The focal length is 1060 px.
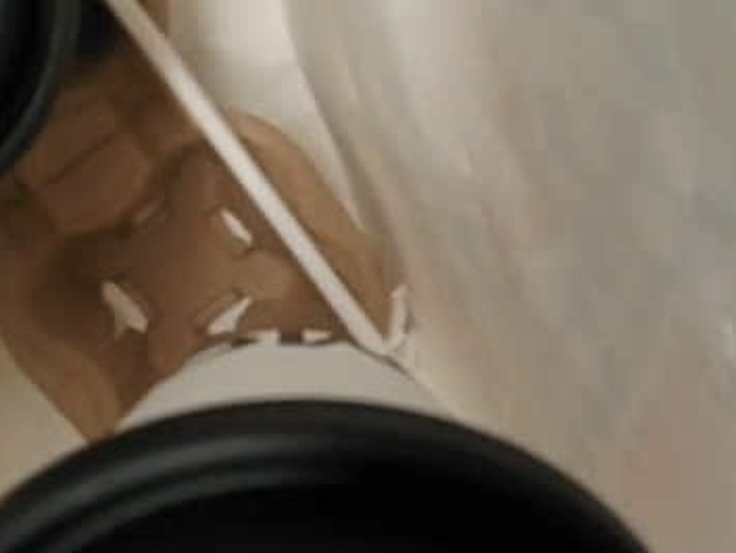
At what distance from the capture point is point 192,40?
0.340m

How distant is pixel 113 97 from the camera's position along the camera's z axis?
32.1cm

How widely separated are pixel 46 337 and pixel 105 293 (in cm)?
2.4

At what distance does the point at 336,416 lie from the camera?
0.300ft

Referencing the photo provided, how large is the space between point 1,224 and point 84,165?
0.107 ft

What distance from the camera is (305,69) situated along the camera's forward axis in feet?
1.178

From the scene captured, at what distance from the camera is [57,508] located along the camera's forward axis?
0.088 meters

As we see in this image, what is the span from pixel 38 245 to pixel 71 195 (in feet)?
0.065

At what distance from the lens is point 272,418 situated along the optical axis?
0.091 metres

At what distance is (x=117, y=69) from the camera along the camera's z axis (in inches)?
12.63

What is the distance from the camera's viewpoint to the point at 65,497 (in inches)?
3.47

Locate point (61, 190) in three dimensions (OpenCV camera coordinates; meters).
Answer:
(-0.096, -0.027, 0.325)

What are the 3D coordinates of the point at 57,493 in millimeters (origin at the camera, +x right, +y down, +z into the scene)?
(-27, 19, 88)

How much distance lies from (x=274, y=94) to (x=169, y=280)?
71mm

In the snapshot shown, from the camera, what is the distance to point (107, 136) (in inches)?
12.72

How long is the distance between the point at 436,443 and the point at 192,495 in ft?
0.070

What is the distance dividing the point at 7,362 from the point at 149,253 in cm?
5.8

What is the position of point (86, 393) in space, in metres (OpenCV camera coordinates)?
(-0.095, 0.039, 0.351)
